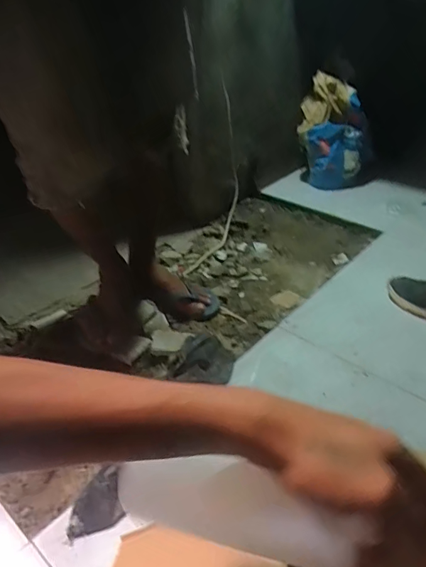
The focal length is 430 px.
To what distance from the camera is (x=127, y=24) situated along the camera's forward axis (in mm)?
530

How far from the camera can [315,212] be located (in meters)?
1.535

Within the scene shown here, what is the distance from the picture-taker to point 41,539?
1.951 feet

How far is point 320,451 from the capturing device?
23.1cm

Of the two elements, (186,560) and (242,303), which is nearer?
(186,560)

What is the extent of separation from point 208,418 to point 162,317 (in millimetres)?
818

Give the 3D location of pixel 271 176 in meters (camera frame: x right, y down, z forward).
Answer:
(0.255, -0.470, 1.879)

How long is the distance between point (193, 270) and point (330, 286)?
384mm

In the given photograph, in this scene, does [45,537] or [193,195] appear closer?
[45,537]

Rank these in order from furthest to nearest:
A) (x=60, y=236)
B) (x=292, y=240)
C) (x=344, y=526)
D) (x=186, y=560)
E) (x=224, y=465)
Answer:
(x=292, y=240), (x=60, y=236), (x=186, y=560), (x=224, y=465), (x=344, y=526)

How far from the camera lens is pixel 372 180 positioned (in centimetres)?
167.5

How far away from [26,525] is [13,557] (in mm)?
45

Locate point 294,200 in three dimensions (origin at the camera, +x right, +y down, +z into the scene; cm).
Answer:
(30.7, -31.2, 160.6)

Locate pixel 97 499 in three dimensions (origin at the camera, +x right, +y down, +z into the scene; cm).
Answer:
(-17.1, 32.0, 63.4)

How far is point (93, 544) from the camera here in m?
0.582

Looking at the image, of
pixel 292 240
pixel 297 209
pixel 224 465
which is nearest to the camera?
pixel 224 465

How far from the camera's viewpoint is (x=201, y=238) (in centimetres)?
142.7

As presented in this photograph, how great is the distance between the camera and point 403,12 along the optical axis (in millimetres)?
1583

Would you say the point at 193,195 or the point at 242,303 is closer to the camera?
the point at 242,303

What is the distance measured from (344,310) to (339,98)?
973mm

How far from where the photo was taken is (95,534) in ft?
1.941

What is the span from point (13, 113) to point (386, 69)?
5.057ft

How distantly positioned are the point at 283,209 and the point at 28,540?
1.281m
